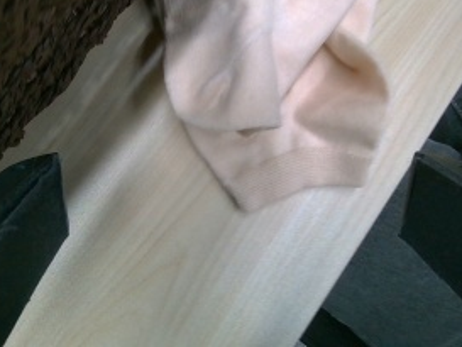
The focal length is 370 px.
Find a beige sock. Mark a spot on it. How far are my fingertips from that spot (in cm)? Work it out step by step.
Where the fingertips would meet: at (231, 165), depth ≈ 11.2 cm
Beige sock: at (276, 80), depth ≈ 13.9 cm
Ahead = object depth − fingertip depth = 13.9 − 11.2 = 2.7 cm
Right of the fingertips ≈ 2.0 cm
Down from the fingertips ≈ -3.0 cm
Straight-line distance = √(ahead² + right² + down²) = √(2.7² + 2.0² + (-3.0)²) = 4.5 cm
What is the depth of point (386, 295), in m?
0.280
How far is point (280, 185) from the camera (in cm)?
17.0
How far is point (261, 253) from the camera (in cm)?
17.1
